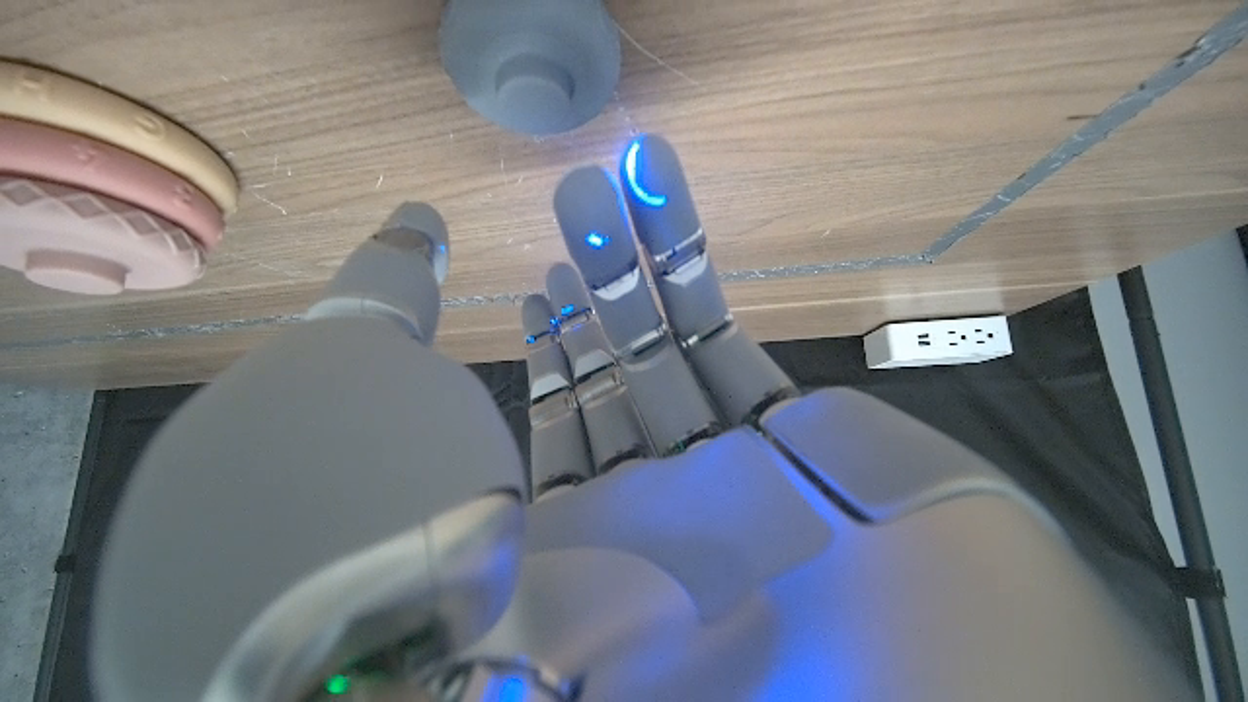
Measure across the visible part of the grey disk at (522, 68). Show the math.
Physical size ≈ 5.9 cm
Opposite edges: (443, 68), (621, 68)
Apparent size = 621 − 443 = 178 px
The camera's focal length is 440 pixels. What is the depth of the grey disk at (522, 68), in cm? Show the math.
Depth = focal length × physical size / apparent size = 440 × 5.9 / 178 = 14.6 cm
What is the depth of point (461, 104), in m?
0.181
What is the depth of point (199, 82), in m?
0.166
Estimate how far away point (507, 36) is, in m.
0.134
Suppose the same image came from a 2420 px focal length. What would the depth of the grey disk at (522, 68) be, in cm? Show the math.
Depth = focal length × physical size / apparent size = 2420 × 5.9 / 178 = 80.2 cm
